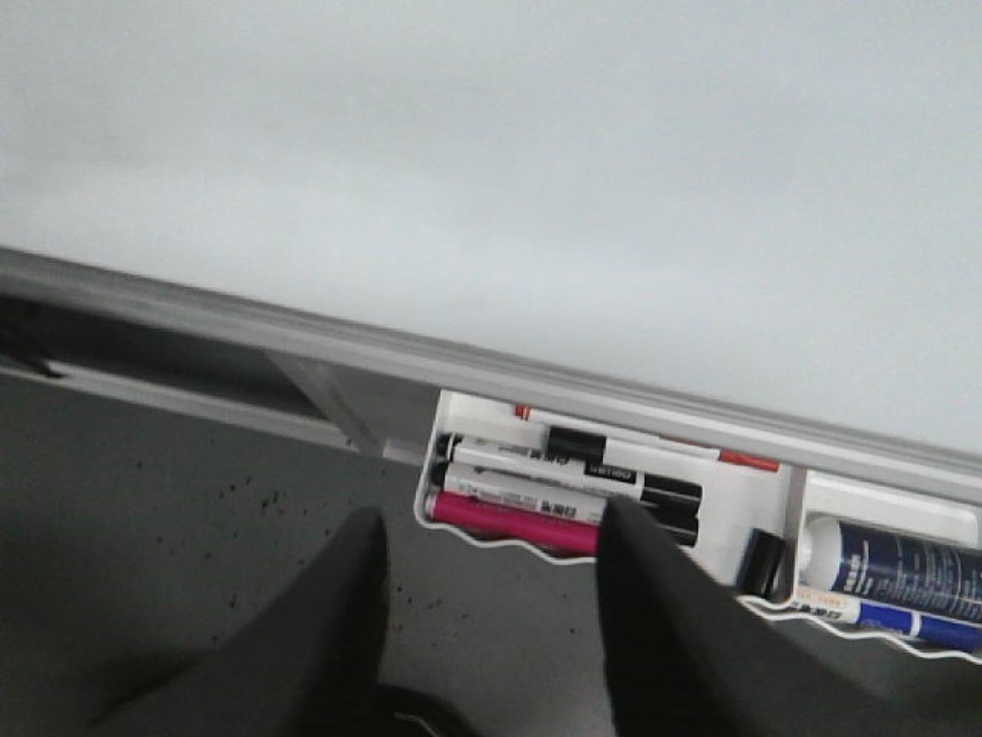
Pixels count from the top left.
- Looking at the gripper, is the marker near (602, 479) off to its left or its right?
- Looks like right.
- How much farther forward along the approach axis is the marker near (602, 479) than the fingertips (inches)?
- Around 10.2 inches to go.
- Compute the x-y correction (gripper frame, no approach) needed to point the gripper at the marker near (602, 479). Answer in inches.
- It's 2.4 inches right and 5.4 inches down in the gripper's frame.
